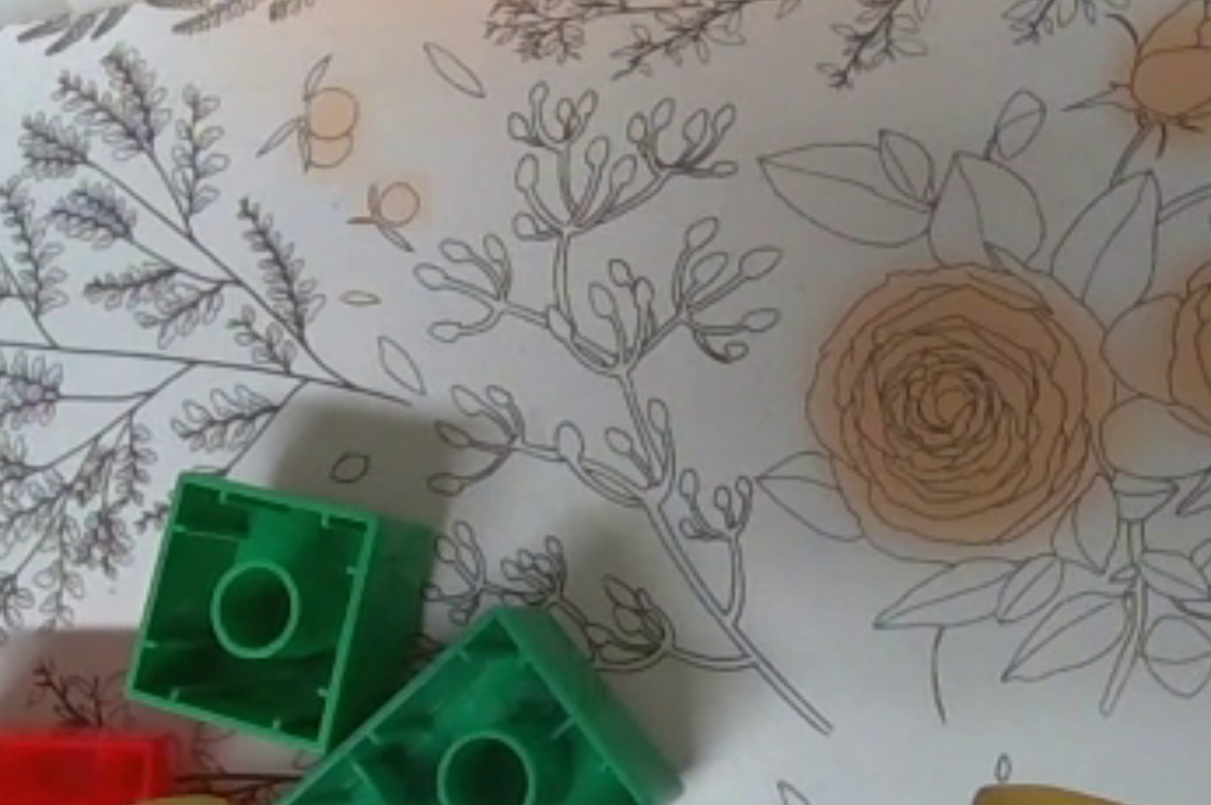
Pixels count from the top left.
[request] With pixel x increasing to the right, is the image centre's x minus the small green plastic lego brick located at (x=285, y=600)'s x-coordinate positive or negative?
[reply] positive
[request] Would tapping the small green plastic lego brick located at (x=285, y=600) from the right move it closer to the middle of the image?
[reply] no
